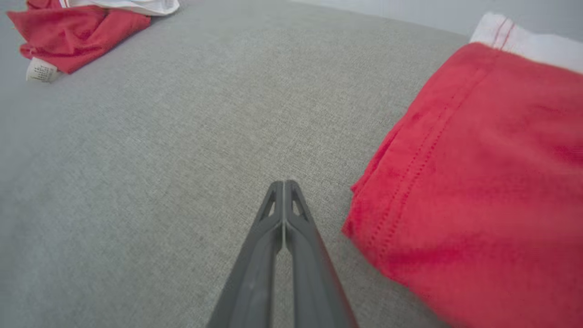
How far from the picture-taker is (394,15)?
0.883 feet

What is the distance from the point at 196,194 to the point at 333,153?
0.316 feet

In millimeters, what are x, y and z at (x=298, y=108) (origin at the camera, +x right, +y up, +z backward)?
(4, 57, -174)

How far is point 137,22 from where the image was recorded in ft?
0.959

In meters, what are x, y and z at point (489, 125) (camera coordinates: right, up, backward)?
(0.090, 0.026, -0.099)

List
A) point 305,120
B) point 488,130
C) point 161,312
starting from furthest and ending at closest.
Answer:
point 305,120 → point 161,312 → point 488,130

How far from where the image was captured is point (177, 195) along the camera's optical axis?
151 mm

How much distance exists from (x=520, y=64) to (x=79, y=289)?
0.937 ft

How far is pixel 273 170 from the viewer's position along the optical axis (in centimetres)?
14.8

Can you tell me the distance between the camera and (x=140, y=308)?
0.407ft

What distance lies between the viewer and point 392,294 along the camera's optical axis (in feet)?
0.346

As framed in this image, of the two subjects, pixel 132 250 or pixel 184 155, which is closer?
pixel 132 250

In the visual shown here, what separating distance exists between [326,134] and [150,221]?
5.26 inches

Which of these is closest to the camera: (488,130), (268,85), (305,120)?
(488,130)

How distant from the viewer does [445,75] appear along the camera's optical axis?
121 millimetres

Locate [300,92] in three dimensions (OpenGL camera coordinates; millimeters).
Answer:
(7, 73, -183)

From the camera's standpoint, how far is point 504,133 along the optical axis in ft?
0.316

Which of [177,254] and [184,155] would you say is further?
[184,155]

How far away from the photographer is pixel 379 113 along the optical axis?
0.161 m

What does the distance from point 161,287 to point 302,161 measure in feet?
0.373

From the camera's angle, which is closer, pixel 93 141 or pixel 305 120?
pixel 305 120

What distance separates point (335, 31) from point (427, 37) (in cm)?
9.1

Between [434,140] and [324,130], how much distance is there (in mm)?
73
